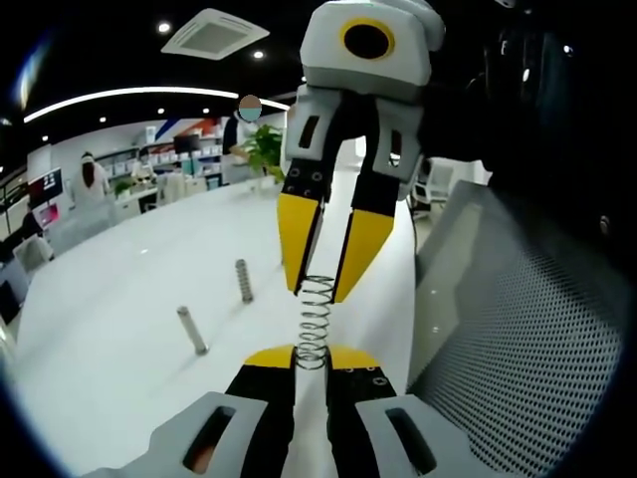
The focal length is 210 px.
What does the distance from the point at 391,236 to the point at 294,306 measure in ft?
0.972

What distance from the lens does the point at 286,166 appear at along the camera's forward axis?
11.2 centimetres

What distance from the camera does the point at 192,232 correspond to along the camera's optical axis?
51.7 centimetres

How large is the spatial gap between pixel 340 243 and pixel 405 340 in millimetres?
257

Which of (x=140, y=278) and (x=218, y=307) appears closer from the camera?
(x=218, y=307)

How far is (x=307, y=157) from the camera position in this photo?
107 mm

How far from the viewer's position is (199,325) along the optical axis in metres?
0.214

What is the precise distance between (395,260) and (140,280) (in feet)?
1.564

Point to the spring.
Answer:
[315,324]

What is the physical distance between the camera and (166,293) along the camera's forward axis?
10.42 inches

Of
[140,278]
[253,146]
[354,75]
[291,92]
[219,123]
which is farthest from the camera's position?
[219,123]

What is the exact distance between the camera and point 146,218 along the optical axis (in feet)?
2.385

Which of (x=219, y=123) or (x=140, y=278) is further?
(x=219, y=123)

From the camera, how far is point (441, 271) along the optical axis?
0.863 feet

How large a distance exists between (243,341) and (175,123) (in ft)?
17.651

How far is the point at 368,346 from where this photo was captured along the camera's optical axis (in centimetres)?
19.2

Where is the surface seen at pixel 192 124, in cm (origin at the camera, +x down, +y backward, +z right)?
(-288.4, -379.1, -296.9)

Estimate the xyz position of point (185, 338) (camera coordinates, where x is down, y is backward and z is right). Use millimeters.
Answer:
(106, -191, -151)
